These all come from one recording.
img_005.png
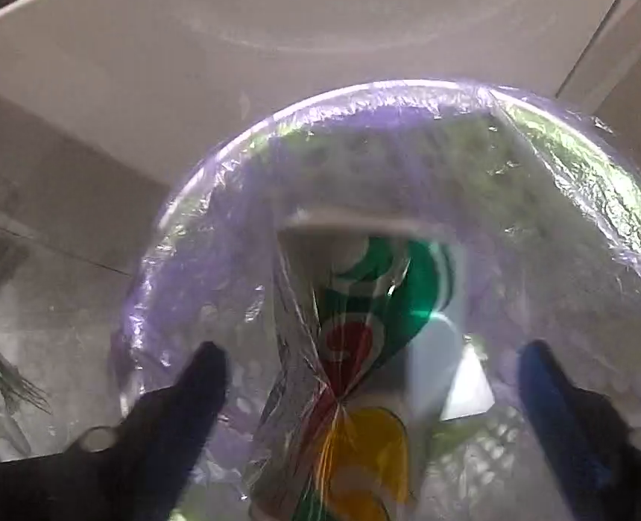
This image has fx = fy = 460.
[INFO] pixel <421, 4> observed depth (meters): 0.16
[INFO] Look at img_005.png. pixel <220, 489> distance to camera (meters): 0.20
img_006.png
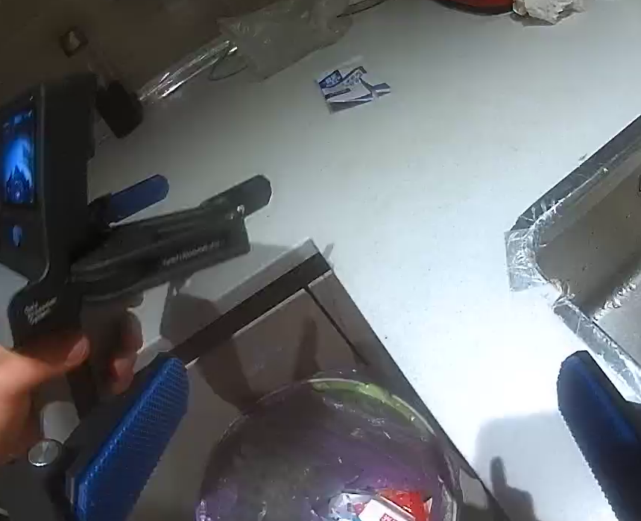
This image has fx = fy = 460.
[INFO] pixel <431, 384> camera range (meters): 0.26
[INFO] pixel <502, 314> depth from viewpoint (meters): 0.27
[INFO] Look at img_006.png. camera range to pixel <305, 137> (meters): 0.49
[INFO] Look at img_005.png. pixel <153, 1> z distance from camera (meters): 0.14
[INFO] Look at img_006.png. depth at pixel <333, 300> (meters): 0.46
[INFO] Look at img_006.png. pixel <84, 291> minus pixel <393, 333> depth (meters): -0.11
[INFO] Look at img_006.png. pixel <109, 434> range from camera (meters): 0.08
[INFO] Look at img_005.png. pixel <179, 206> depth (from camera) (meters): 0.20
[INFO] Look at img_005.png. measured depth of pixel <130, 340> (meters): 0.19
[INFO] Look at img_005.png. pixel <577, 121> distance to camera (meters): 0.19
